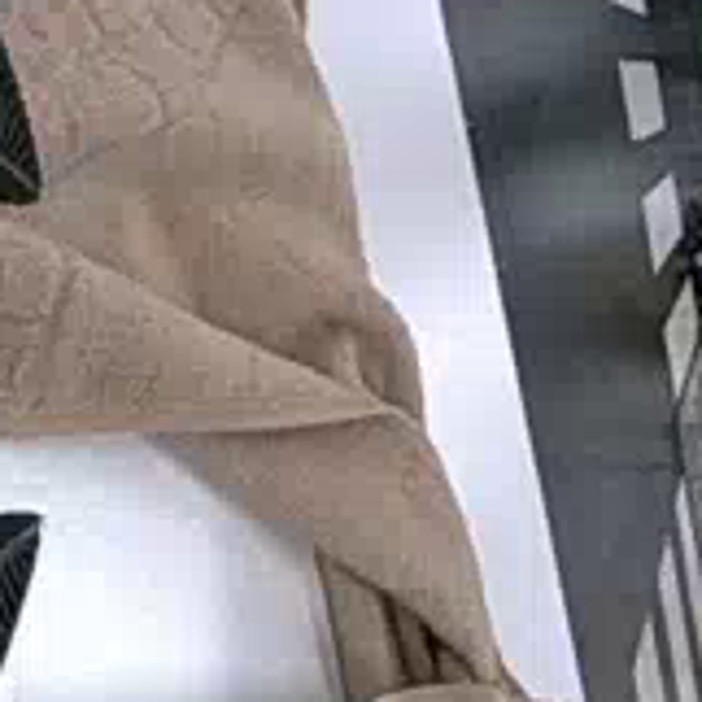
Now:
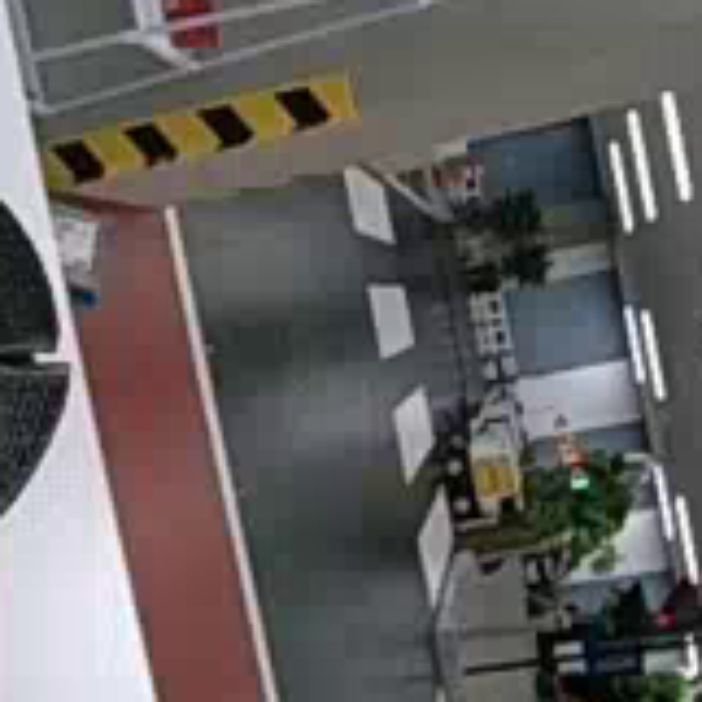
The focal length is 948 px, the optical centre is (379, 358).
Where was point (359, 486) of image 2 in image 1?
[606, 272]
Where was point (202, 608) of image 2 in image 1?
hidden
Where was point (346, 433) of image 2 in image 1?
[596, 218]
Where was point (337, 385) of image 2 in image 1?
[589, 167]
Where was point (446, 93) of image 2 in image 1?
out of view
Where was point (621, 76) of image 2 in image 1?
out of view
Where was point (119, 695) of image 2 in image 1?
[497, 374]
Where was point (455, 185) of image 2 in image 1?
out of view
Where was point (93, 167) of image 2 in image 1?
out of view
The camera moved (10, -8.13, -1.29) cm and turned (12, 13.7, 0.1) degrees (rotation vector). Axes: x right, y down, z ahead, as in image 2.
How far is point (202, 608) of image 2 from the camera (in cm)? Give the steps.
Same point in image 1: hidden, so can't triangulate
Depth by eye ~ 284.1 cm
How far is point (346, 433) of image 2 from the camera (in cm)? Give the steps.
Same point in image 1: (596, 218)
Lens distortion: small
With the camera's turn undone = (596, 218) rotated by (-12, -13.7, -0.1) degrees = (364, 419)
Parallax in x = 364 - 346 = 18 px
Pixels from centre = 364 - 379 = -15 px
Depth = (focal length * move right - pixels from centre * move ahead) / parallax = (948 * 10 - (-15) * (-1.29)) / 18 = (9480 - 19.35) / 18 = 9460.65 / 18 = 525.6 cm
